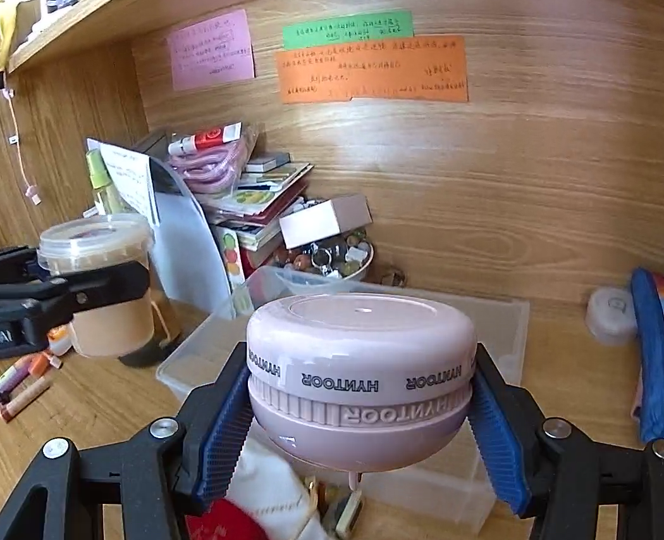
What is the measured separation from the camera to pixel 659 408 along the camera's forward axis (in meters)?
0.188

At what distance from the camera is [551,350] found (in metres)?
0.327

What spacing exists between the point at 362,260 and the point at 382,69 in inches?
7.70

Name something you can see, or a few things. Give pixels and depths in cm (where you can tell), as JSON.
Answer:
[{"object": "round pink plastic jar", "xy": [360, 378], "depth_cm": 7.4}, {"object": "clear rectangular plastic bin", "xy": [490, 314]}]

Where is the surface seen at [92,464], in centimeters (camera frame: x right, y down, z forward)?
(-5.3, 4.3, 6.6)

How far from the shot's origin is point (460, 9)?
0.272 m

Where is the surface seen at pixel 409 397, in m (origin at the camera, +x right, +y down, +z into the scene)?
(0.015, 0.026, 0.075)

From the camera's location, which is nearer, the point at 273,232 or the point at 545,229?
the point at 545,229

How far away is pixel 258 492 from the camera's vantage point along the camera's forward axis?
0.217 m

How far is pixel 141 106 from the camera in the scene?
20.03 inches

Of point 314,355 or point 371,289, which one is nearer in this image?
point 314,355

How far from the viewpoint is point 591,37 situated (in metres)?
0.230

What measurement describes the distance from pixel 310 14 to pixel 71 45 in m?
0.267

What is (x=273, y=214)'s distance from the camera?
39.8 cm

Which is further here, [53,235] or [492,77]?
[492,77]

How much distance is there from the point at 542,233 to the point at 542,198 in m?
0.038

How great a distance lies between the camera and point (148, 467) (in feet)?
0.208
